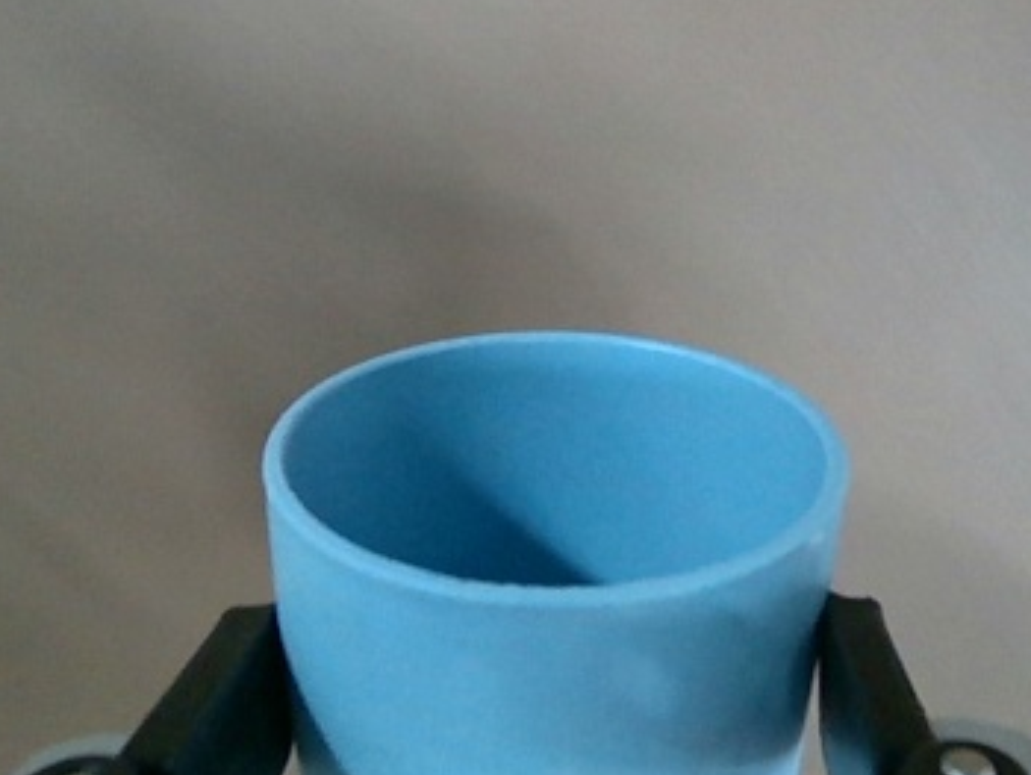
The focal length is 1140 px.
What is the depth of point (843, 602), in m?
0.15
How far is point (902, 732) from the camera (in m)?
0.12
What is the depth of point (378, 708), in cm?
13.6
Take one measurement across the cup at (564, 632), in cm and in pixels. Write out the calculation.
Actual size ≈ 6.7 cm
Endpoints: (284, 632), (814, 632)
Size in the image = 814 - 284 = 530 px
